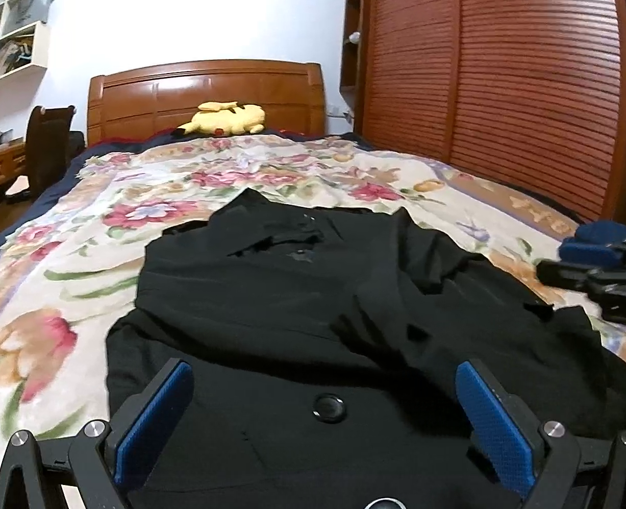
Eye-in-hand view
the spot at pixel 338,212 distance to camera (cm): 51.7
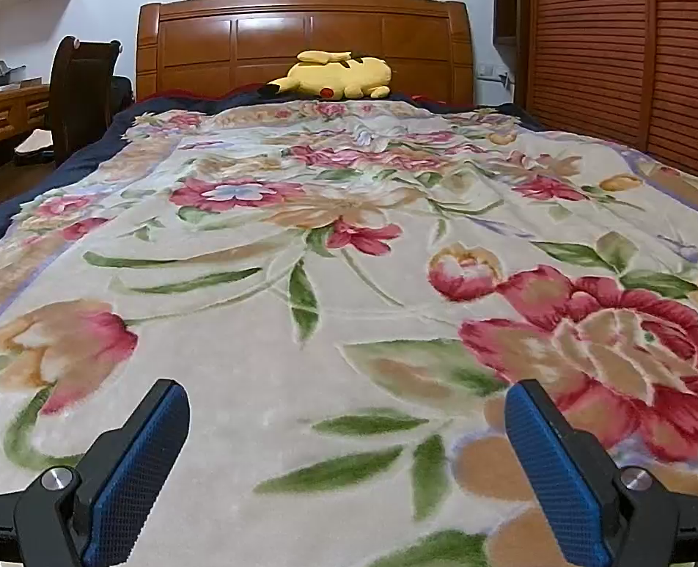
the spot at pixel 125,76 distance to camera (cm): 160.3
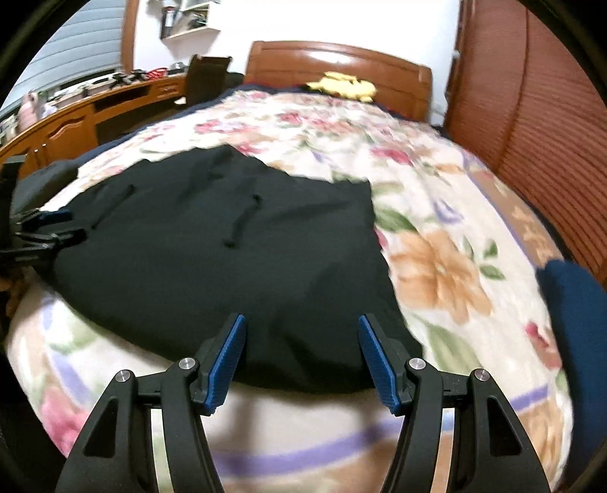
the spot at pixel 372,154 distance to camera (cm): 51.6
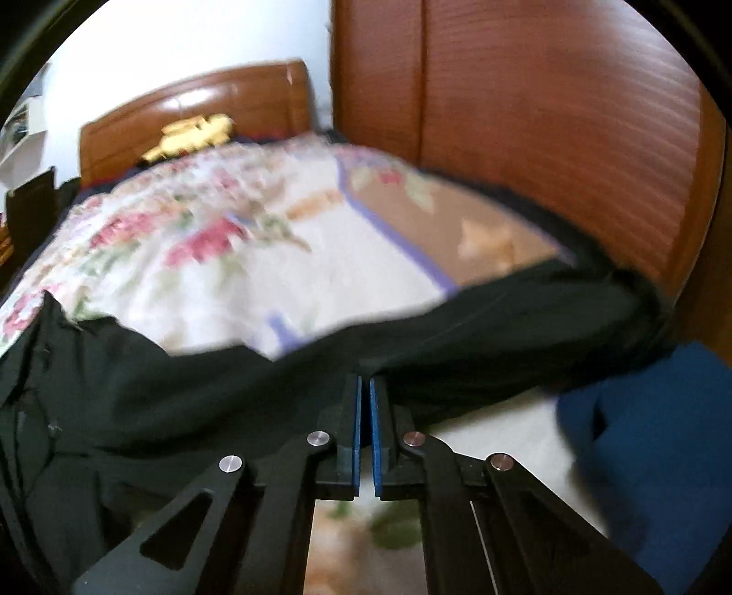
the spot at pixel 164,427 distance to camera (cm): 12.5
